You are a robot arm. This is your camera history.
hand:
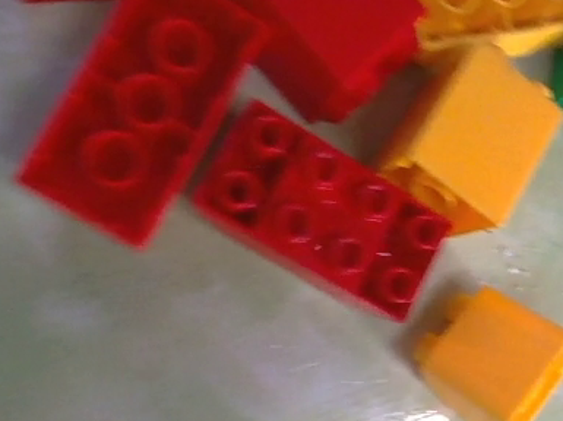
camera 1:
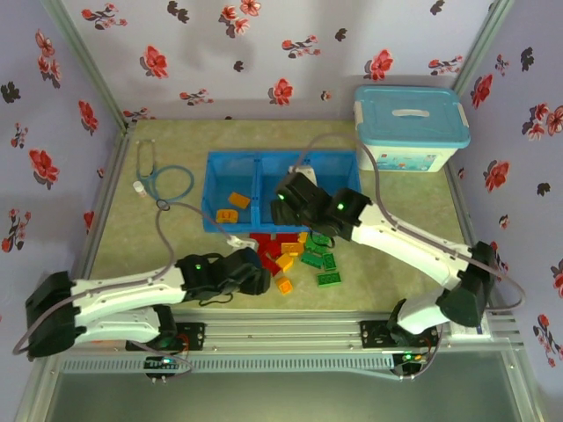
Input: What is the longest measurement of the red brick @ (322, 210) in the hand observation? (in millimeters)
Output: about 64mm
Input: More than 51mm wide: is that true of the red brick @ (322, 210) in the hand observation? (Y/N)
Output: N
